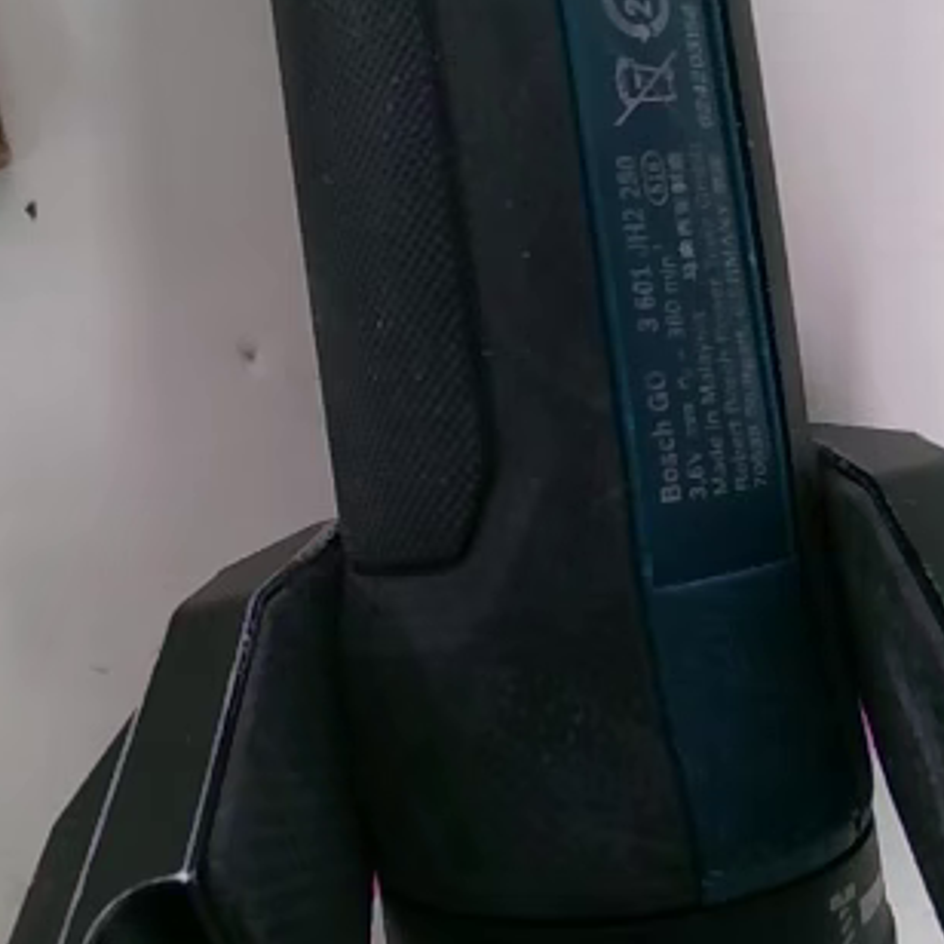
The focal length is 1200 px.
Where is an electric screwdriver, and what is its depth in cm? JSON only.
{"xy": [614, 773], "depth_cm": 7.9}
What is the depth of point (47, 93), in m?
0.12
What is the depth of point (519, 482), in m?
0.08
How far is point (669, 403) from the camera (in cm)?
7.9
